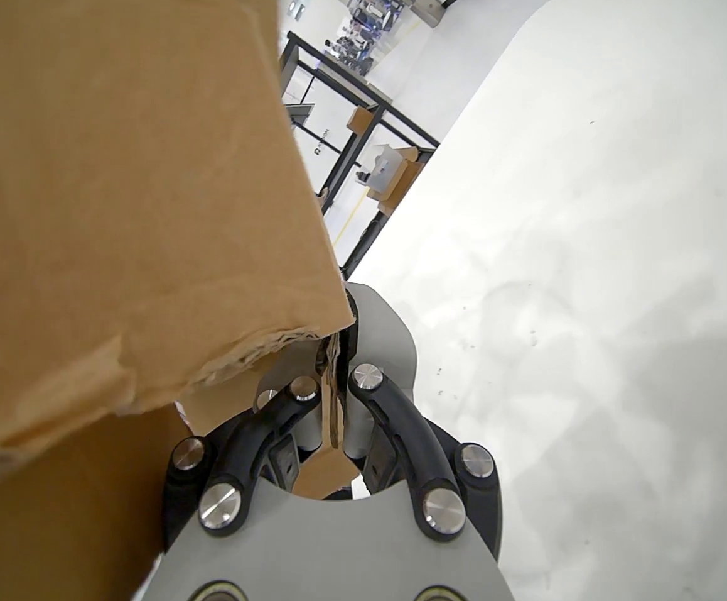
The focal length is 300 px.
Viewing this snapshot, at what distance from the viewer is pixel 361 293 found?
0.118 metres

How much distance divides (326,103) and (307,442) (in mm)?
3554

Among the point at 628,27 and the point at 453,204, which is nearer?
the point at 628,27

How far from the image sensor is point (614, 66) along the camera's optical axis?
24.7 cm

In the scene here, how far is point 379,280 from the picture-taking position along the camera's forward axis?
500mm

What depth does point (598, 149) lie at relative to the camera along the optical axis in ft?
0.767

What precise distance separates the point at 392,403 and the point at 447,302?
25.6 cm

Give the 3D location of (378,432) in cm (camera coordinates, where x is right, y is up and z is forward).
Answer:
(0.3, -3.5, 8.0)

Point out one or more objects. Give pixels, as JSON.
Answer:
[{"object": "carton", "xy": [115, 198]}]

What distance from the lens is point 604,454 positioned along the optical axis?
154mm

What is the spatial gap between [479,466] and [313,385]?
0.047 meters

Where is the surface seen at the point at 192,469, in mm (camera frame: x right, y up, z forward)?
(-40, -39, 67)

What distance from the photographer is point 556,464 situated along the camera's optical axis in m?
0.172

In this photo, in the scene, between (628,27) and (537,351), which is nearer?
(537,351)

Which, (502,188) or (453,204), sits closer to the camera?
(502,188)

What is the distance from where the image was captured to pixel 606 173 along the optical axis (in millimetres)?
219

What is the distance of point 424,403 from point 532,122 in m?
0.315

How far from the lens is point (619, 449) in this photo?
5.88 inches
